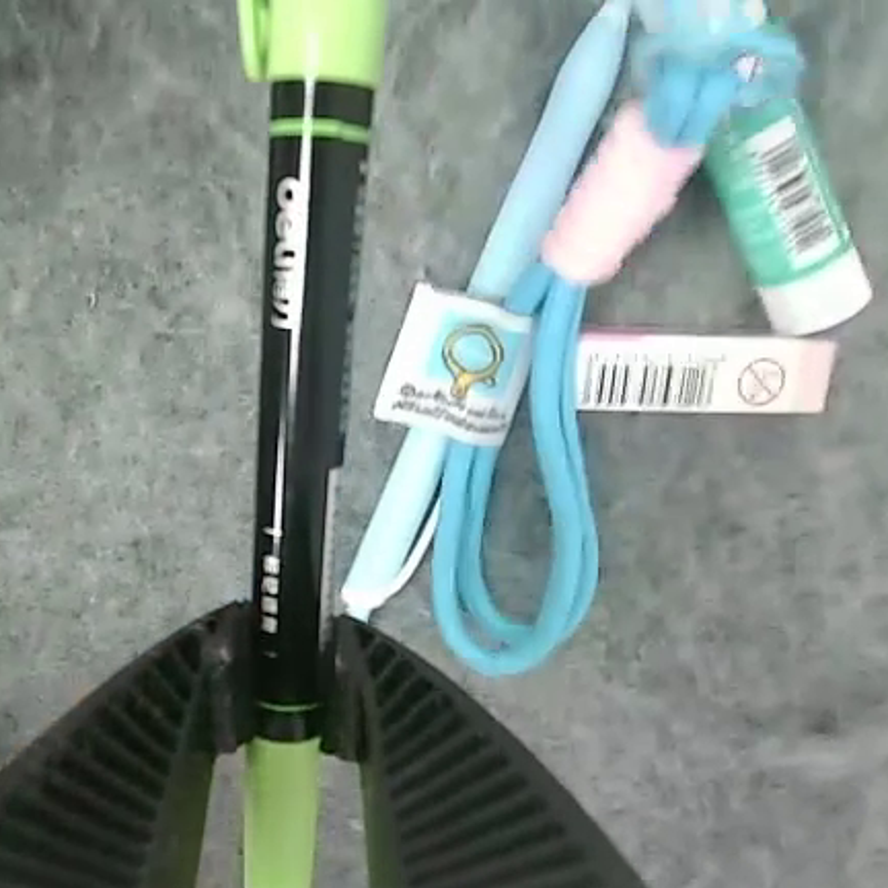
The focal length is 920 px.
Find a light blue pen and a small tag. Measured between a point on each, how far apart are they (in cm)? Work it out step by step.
Light blue pen: pixel (397, 539), depth ~ 21.3 cm
Small tag: pixel (455, 375), depth ~ 20.4 cm
Offset in the image plane ~ 3.9 cm
Depth offset = 21.3 - 20.4 = 0.9 cm
Distance = sqrt(offset in the image plane**2 + depth offset**2) = sqrt(3.9**2 + 0.9**2) = 4.0 cm
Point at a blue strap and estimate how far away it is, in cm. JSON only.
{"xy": [693, 91], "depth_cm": 16.3}
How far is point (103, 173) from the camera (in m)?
0.189
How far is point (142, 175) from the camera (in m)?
0.190
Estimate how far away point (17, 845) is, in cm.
8.6
